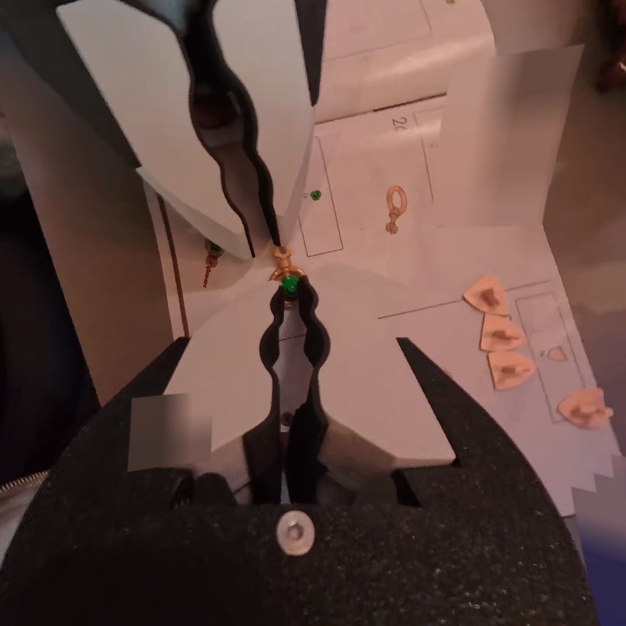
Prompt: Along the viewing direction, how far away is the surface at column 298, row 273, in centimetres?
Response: about 15.1 centimetres

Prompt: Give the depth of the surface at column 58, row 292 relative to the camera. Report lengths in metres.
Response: about 0.233 metres

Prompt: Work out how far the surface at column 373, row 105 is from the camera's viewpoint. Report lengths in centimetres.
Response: about 16.0 centimetres

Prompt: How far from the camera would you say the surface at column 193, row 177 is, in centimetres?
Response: about 11.3 centimetres

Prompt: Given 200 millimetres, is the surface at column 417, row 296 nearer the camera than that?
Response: yes

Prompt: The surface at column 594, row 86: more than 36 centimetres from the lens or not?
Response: no

